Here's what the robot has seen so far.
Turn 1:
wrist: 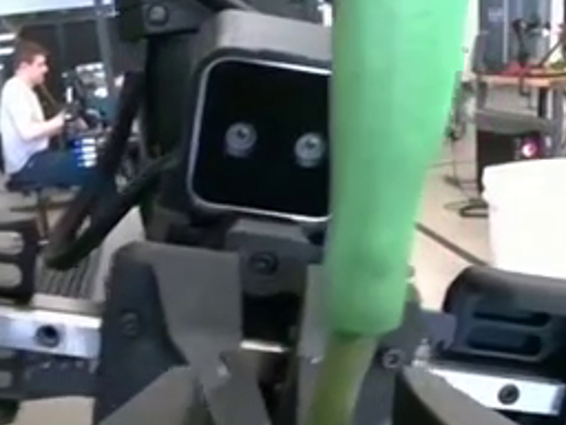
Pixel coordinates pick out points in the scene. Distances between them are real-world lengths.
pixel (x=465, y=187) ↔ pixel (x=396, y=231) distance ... 557.2 centimeters
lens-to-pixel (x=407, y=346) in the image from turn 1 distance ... 16.9 centimeters
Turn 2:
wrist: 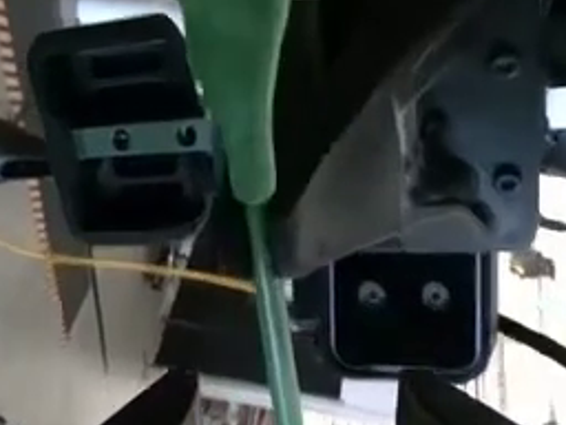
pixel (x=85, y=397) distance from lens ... 487.7 centimeters
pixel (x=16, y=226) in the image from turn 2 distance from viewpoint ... 326.9 centimeters
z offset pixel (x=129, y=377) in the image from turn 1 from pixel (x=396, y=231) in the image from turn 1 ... 6.8 centimeters
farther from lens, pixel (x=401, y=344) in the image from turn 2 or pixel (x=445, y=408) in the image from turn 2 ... pixel (x=401, y=344) in the image from turn 2
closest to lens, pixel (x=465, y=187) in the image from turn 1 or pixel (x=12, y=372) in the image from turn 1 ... pixel (x=12, y=372) in the image from turn 1
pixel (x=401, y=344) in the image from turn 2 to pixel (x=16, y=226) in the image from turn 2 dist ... 332.2 centimeters
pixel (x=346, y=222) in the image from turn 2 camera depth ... 13.8 centimeters
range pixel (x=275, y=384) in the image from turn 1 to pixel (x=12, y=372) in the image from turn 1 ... 6.8 centimeters
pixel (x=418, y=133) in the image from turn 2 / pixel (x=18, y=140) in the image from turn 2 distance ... 301.1 centimeters
